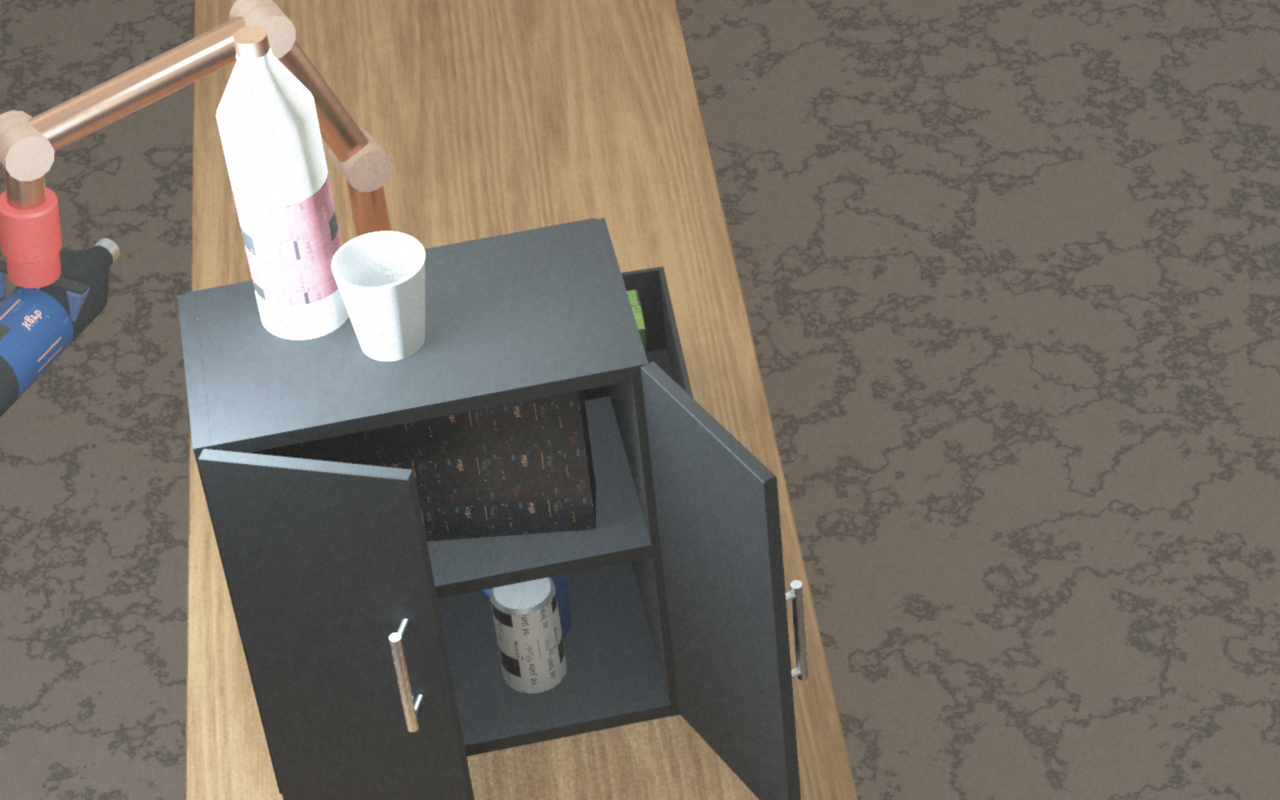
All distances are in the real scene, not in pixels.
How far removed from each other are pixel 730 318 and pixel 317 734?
0.851 m

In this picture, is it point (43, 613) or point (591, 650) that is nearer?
point (591, 650)

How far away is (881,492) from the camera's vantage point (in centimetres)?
412.1

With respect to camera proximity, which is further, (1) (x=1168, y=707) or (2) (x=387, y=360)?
(1) (x=1168, y=707)

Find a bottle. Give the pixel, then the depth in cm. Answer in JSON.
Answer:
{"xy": [48, 319], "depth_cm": 321.8}

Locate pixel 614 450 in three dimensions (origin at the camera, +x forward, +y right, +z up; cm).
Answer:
(287.2, -2.6, -5.1)

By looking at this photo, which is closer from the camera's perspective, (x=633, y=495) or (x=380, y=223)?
(x=633, y=495)

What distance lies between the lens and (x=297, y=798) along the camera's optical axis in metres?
2.864

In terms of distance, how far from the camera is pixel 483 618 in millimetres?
3026

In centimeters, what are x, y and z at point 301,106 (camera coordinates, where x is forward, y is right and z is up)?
(255.3, -30.1, 26.1)

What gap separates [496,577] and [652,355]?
0.659 meters

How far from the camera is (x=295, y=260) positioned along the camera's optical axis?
263.0 centimetres

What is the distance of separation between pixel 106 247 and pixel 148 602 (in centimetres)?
85.9

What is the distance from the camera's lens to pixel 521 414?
268.9 centimetres

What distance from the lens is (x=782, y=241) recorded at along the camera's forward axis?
4.588 m

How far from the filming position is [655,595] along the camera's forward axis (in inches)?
111.35

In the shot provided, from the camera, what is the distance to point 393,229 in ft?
11.777

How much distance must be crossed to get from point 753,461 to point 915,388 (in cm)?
181.0
